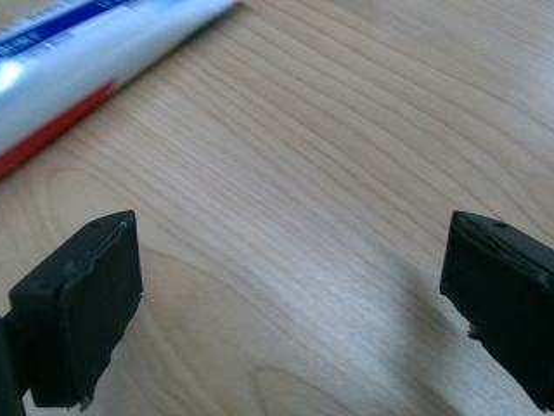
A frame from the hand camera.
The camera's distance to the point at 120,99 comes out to 5.9 in.
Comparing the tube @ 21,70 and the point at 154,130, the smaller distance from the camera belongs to the tube @ 21,70.
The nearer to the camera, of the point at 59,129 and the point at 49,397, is the point at 49,397.
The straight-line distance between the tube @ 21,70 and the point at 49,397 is 4.2 in.
